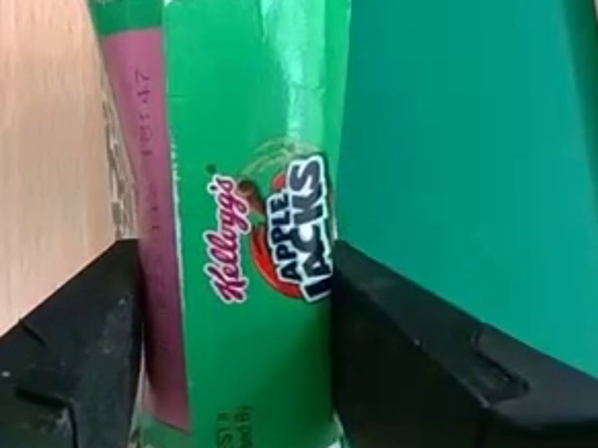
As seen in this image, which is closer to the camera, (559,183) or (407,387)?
(407,387)

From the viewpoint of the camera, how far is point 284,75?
0.287 feet

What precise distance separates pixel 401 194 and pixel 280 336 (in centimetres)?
19.0

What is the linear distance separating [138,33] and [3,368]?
0.148 feet

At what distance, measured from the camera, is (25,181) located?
207mm

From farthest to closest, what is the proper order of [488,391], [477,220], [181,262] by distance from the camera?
[477,220]
[181,262]
[488,391]

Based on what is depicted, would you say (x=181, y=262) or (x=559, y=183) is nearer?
(x=181, y=262)

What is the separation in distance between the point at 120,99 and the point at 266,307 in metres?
0.034

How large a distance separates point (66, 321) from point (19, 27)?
6.71 inches

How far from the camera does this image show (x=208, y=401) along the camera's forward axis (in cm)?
9.5

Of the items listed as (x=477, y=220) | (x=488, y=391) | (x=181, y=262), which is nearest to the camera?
(x=488, y=391)

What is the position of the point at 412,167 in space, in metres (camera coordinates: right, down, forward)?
(0.044, -0.023, 0.279)

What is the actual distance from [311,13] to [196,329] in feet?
0.147

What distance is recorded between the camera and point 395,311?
0.275 ft

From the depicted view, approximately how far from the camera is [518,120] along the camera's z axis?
290 mm

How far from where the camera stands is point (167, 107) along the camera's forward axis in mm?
86

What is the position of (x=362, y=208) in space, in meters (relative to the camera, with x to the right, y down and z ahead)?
(0.024, -0.007, 0.274)

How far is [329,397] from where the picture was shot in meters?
0.100

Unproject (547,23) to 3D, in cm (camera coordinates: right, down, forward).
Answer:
(10.3, -8.5, 29.7)

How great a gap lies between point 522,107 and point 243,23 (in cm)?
22.9

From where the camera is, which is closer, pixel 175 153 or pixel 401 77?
pixel 175 153

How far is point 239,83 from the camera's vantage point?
0.283 feet

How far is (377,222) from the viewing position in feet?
0.900
